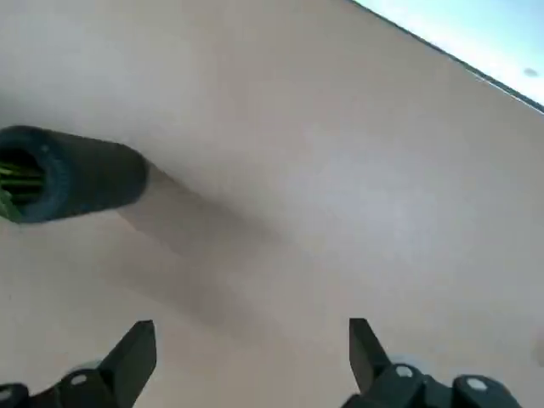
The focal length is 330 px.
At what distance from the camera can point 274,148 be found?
1.628ft

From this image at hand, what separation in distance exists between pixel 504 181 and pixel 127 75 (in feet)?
1.942

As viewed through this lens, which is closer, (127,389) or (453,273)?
(127,389)

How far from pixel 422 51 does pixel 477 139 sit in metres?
0.156

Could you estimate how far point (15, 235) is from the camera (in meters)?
0.512

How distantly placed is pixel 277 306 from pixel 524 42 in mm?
538

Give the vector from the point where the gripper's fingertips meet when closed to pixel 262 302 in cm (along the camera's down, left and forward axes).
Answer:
(9.6, 0.9, 35.8)

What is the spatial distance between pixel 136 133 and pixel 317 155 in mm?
276

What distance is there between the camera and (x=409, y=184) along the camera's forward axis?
0.497 m

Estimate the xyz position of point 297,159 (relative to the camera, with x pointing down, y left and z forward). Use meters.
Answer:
(-0.070, -0.036, 0.497)

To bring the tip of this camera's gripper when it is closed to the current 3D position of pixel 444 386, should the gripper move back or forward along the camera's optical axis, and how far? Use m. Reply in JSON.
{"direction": "back", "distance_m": 0.058}

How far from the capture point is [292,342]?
51.7cm

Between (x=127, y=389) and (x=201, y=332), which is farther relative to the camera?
(x=201, y=332)

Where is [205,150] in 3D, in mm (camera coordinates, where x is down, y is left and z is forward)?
(-84, 103, 498)

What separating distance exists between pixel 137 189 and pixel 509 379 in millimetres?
646

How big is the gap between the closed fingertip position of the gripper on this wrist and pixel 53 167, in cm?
28.0

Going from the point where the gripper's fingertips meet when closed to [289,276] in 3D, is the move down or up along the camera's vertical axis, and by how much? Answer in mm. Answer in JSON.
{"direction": "down", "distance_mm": 56}

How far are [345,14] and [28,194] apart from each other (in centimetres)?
47.0

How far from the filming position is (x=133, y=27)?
486 mm

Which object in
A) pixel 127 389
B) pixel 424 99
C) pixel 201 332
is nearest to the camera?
pixel 127 389

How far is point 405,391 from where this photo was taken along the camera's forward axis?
8.8cm

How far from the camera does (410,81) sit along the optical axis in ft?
1.592

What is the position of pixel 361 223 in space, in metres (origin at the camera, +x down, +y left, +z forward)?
(0.027, -0.135, 0.503)

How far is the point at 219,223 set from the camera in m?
0.506

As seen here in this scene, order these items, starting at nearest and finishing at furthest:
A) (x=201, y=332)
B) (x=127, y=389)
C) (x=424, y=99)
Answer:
(x=127, y=389) < (x=424, y=99) < (x=201, y=332)

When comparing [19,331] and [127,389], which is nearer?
[127,389]

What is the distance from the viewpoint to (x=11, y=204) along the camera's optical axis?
1.061 ft
